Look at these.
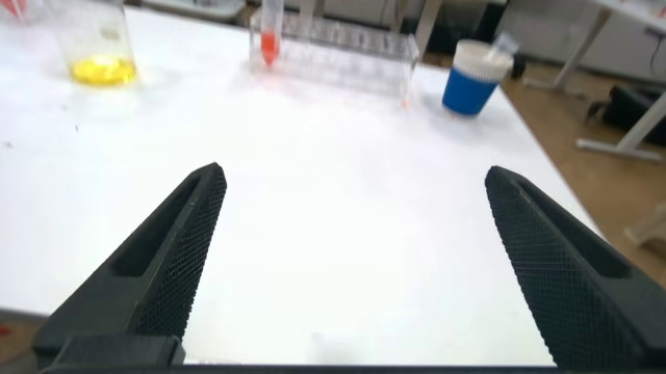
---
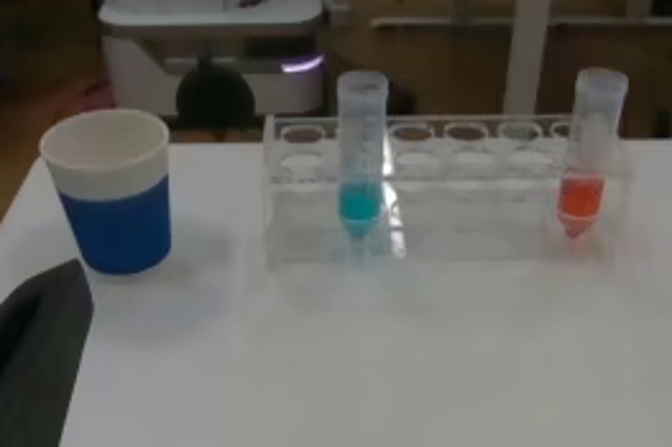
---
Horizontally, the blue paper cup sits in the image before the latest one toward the right.
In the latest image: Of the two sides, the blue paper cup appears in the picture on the left.
